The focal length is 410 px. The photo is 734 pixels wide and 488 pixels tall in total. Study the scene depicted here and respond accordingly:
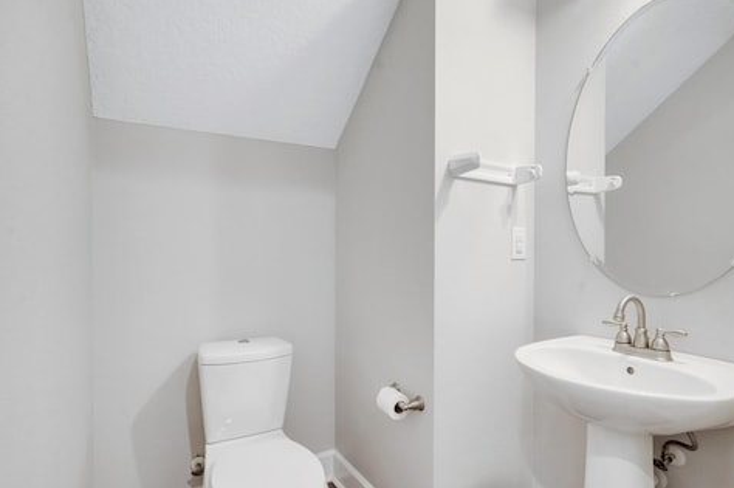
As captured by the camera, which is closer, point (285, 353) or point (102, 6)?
point (102, 6)

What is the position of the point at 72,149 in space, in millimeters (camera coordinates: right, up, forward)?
(-740, 237, 1060)

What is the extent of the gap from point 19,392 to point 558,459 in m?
1.63

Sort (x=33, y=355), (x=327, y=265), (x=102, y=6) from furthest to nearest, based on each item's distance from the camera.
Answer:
(x=327, y=265) → (x=102, y=6) → (x=33, y=355)

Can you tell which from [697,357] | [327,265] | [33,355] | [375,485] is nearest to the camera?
[33,355]

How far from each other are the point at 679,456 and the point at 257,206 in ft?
5.80

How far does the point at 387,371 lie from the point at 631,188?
1.07 m

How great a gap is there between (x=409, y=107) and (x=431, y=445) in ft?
3.82

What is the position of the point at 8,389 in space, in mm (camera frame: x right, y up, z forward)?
(-524, -214, 615)

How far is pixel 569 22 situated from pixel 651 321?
110 cm

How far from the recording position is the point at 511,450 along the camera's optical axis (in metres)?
1.53

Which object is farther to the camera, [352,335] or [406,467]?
[352,335]

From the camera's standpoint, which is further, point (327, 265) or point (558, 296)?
point (327, 265)

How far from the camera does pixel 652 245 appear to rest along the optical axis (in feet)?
4.09

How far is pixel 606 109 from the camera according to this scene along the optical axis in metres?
1.38

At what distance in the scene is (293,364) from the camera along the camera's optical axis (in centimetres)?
195

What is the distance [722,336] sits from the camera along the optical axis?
1095 millimetres

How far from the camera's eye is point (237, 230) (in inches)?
72.1

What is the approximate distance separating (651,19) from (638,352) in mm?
1045

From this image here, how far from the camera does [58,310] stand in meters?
0.89

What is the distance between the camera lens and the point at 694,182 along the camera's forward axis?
1174 mm

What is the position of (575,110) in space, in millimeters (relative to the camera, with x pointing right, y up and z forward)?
(758, 482, 1453)

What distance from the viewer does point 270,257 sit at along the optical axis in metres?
1.90
